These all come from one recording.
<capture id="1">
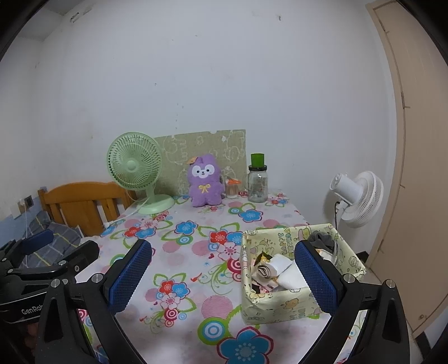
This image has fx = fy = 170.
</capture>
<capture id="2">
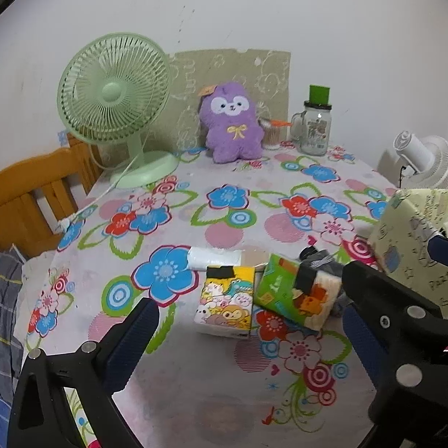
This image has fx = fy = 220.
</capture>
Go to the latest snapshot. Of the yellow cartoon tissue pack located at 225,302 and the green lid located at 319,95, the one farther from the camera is the green lid.
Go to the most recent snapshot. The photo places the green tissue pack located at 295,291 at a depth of 19.5 centimeters.
